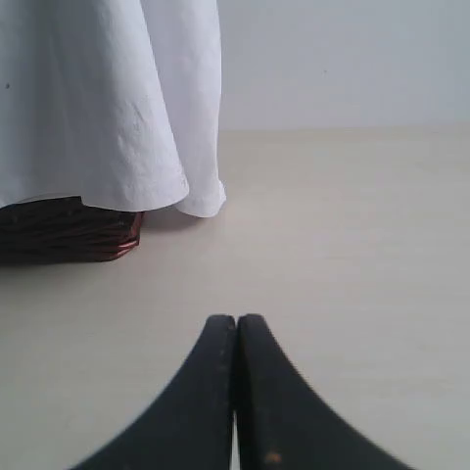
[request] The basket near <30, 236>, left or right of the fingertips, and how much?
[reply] Left 17.4 cm
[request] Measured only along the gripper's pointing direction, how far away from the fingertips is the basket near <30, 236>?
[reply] Approximately 29.4 cm
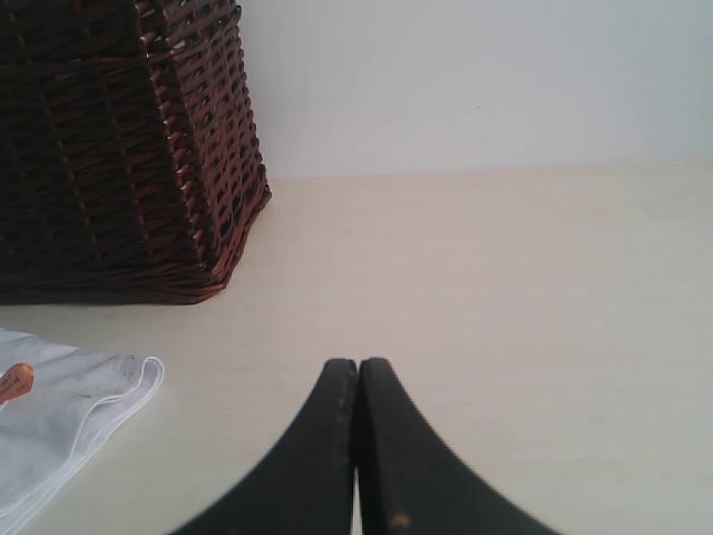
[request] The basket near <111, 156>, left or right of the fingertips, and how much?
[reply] Left 18.0 cm
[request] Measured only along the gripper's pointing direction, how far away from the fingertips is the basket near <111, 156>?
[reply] Approximately 31.8 cm
